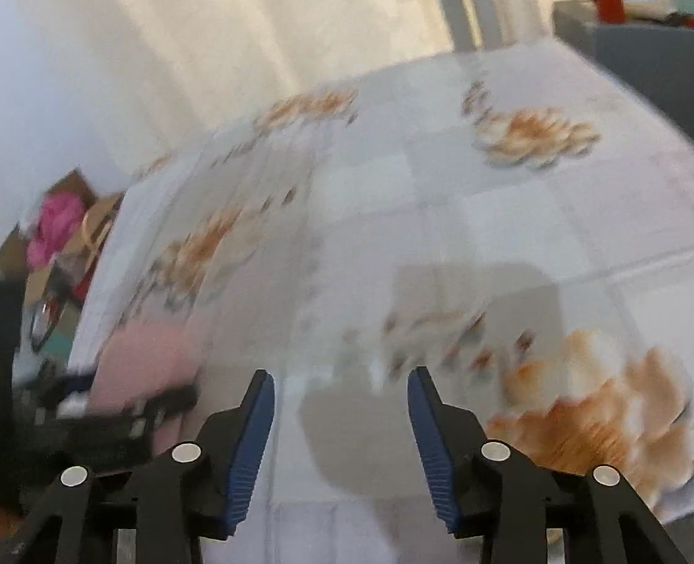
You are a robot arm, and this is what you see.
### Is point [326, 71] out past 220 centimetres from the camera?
Nope.

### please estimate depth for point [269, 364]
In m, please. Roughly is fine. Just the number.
0.24

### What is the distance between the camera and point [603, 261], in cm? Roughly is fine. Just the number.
19

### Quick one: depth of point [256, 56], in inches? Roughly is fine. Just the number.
37

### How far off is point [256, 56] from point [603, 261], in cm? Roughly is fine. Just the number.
106

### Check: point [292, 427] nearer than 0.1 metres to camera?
Nope.

